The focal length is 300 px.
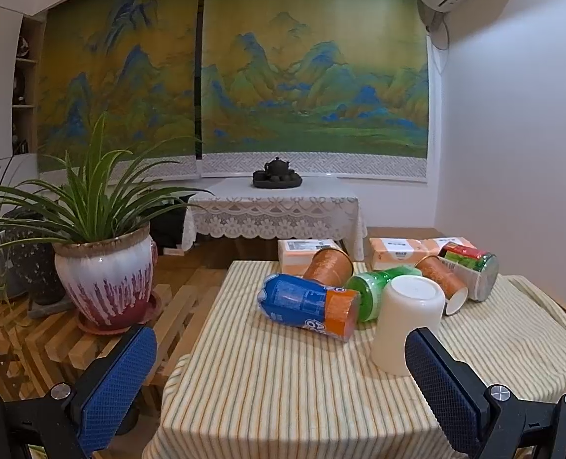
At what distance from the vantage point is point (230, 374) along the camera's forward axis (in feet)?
0.995

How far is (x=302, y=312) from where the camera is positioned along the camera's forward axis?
360 millimetres

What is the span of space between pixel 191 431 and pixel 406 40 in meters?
2.146

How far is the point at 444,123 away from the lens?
66.50 inches

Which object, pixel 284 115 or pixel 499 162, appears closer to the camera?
pixel 499 162

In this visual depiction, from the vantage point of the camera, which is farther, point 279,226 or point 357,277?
point 279,226

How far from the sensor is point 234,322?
0.403m

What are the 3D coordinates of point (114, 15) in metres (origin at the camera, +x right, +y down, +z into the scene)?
(-1.208, -1.559, 1.522)

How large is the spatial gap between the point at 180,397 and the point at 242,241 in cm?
119.9

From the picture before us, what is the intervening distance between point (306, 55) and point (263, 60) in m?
0.265

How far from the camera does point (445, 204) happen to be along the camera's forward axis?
174.5cm

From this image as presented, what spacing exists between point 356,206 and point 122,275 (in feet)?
3.284

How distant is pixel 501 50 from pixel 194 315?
1605mm

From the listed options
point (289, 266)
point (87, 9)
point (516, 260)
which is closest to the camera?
point (289, 266)

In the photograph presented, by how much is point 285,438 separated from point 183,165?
1.858m

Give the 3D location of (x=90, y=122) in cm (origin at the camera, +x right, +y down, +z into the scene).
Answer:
(-138.5, -78.2, 176.7)

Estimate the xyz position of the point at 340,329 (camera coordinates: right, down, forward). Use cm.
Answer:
(6.7, 11.6, 33.6)

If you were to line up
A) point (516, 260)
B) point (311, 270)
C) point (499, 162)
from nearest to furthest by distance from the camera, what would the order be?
point (311, 270)
point (516, 260)
point (499, 162)

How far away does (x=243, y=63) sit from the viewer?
166.8 centimetres

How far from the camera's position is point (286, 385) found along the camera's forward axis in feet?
0.947

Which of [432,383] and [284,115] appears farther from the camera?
[284,115]

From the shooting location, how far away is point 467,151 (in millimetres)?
1443

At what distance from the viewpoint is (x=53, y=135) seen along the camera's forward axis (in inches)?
70.50
